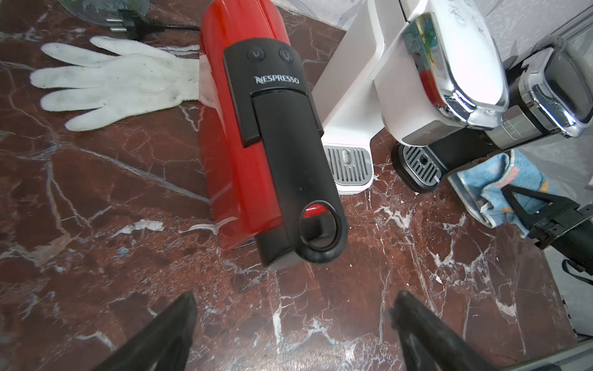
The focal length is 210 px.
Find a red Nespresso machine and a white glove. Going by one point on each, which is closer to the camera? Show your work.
Red Nespresso machine: at (256, 128), depth ~ 13.0 cm
White glove: at (118, 80), depth ~ 29.6 cm
Depths: 13.0 < 29.6
Closer to the camera: red Nespresso machine
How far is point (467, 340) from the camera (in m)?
0.378
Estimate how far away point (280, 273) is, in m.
0.303
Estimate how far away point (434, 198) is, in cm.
45.8
